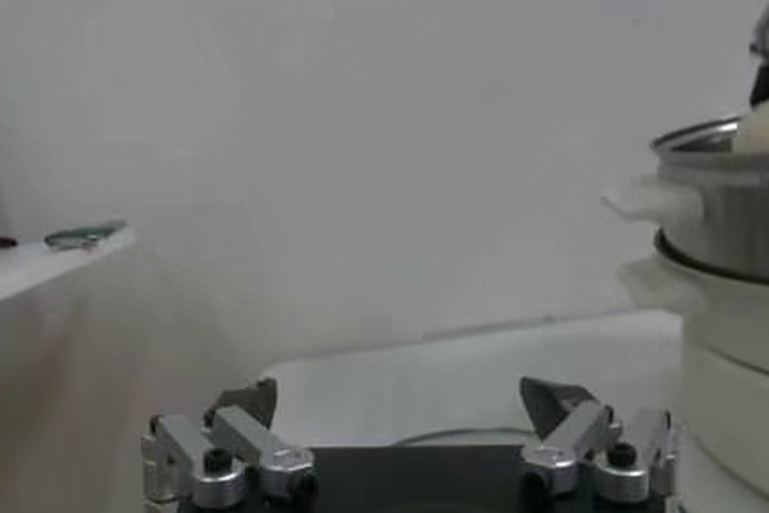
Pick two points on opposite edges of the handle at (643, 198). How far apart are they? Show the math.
True span: about 6.5 cm
Edge pixels: (605, 192), (702, 208)
Span in the image = sqrt((702 - 605)^2 + (208 - 192)^2) = 98 px
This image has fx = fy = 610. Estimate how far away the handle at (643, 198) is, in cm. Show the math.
Depth = focal length * true span / span in the image = 610 * 6.5 / 98 = 40.5 cm
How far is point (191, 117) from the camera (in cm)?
73.0
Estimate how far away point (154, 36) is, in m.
0.71
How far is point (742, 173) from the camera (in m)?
0.33
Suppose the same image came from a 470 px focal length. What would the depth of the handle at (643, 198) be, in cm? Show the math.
Depth = focal length * true span / span in the image = 470 * 6.5 / 98 = 31.2 cm
